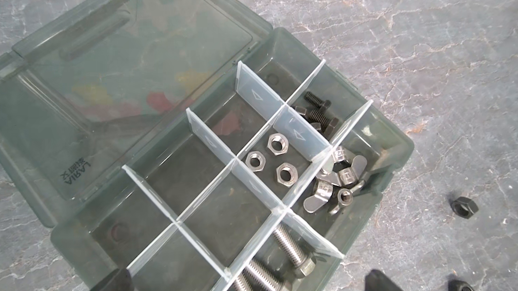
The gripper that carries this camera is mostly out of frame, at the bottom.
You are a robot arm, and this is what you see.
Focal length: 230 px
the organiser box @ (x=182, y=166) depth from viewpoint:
25.9 centimetres
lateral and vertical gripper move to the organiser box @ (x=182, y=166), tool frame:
6.8 centimetres to the left and 4.3 centimetres down
